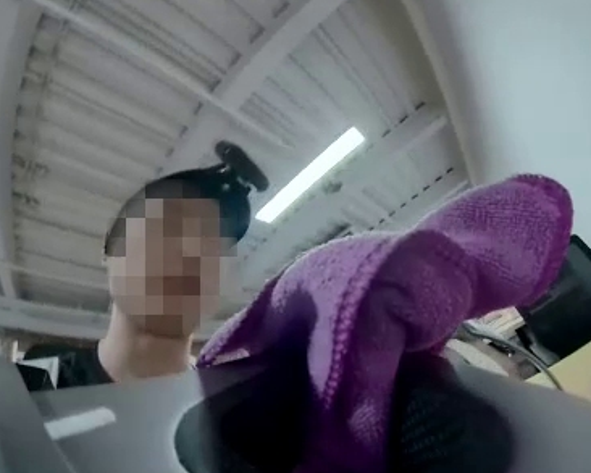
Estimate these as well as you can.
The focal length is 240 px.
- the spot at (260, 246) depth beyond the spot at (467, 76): 2.48 m
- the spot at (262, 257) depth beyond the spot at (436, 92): 1.86 m
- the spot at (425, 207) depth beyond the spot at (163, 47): 2.33 m
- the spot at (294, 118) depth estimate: 2.08 m
